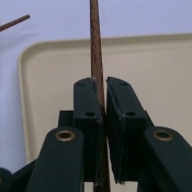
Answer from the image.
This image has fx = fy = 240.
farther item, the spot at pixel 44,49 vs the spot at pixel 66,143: The spot at pixel 44,49.
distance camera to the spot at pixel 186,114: 228 mm.
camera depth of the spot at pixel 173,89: 249 mm.
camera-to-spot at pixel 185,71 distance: 271 mm.
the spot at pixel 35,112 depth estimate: 201 mm.
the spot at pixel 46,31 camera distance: 288 mm.
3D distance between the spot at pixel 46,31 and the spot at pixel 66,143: 245 mm.
